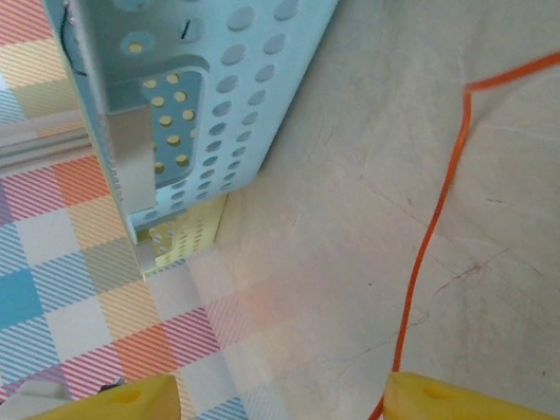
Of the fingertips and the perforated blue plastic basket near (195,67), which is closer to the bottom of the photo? The fingertips.
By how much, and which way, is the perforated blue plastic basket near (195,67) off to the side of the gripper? Left: 0.025 meters.
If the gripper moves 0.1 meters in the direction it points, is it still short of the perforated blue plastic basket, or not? No.
